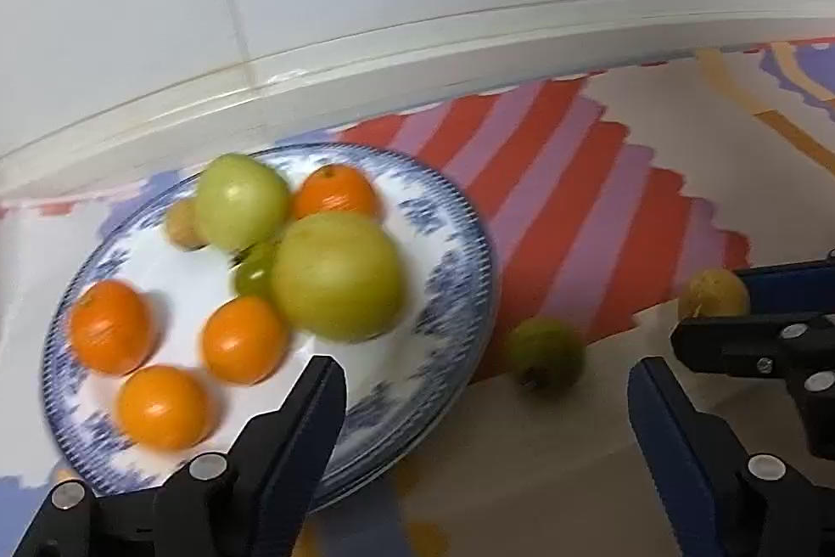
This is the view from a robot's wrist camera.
the small green fruit at column 546, row 355, width
Measure in m. Number only. Answer: 0.028
If I drew a straight line from the small yellow-brown fruit at column 711, row 293 to the blue-and-white plate at column 442, row 240, how long would it be, in m? Number only. Answer: 0.115
So how far away from us is the blue-and-white plate at column 442, row 240 in this picture, in m? Number only. Answer: 0.224
depth check: the small yellow-brown fruit at column 711, row 293 vs the patterned mat at column 620, row 181, which is farther Answer: patterned mat
